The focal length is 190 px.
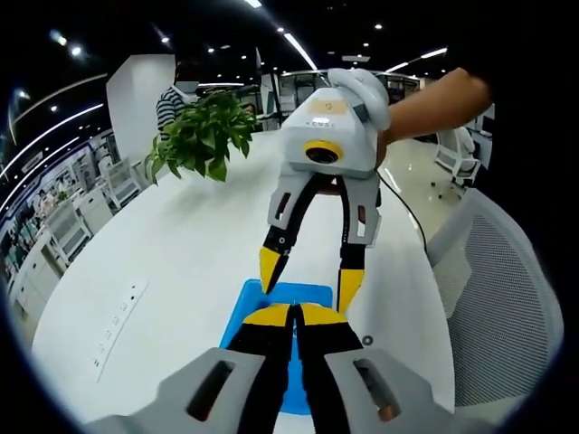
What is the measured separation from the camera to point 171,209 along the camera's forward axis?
585mm

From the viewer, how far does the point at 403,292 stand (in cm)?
25.7

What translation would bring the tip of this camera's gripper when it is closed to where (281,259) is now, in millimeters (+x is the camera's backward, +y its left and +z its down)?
(-62, 14, -19)

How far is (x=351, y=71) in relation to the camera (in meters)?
0.102

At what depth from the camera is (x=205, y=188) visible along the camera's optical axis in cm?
68.6

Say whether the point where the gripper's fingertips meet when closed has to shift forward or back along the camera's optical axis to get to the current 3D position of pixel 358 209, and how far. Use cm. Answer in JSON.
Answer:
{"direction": "forward", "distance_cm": 4.4}

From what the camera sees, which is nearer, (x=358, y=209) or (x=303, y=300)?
(x=358, y=209)

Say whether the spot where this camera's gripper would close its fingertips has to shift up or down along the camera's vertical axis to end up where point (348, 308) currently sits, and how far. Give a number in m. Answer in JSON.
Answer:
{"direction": "down", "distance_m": 0.078}

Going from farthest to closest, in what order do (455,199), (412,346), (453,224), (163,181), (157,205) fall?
1. (455,199)
2. (163,181)
3. (157,205)
4. (453,224)
5. (412,346)

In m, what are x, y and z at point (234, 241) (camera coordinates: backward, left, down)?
(-0.411, 0.131, 0.054)

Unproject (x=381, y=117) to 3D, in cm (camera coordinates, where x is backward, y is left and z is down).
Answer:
(-10.5, -5.9, -6.7)

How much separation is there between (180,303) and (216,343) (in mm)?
113

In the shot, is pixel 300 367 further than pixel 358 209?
Yes

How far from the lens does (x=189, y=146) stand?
18.43 inches

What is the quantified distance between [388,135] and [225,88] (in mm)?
5907

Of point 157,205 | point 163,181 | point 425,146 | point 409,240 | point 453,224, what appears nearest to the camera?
point 453,224

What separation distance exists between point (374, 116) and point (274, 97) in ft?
6.186

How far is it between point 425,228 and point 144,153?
3.753 meters

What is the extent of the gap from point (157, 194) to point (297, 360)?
2.885 ft

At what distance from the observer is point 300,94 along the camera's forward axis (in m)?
5.118

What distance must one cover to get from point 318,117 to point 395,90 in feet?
21.166

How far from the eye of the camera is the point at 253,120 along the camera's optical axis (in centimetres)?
55.6

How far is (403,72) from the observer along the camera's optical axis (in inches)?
150.91

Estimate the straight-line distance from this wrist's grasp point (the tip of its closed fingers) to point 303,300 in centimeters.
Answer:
15.2

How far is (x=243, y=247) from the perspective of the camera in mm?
393

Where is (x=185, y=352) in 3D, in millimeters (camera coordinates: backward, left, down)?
(-203, 166, 206)
